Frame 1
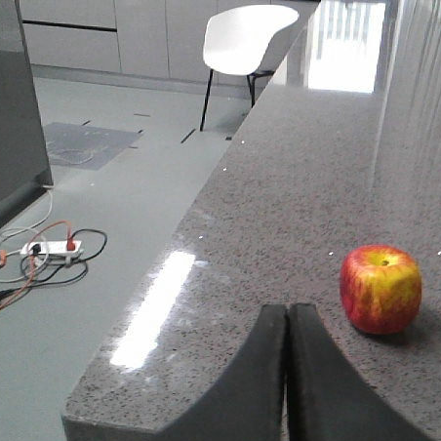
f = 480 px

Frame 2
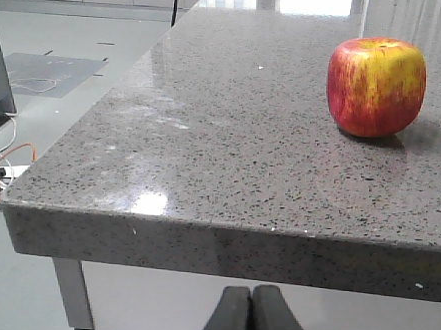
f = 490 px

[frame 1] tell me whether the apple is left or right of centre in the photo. right
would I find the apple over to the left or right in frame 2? right
